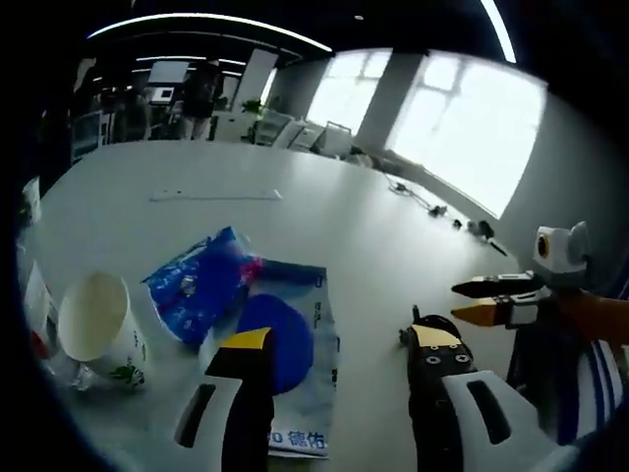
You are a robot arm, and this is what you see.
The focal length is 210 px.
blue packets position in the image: (257, 315)
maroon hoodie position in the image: Can't see any maroon hoodie
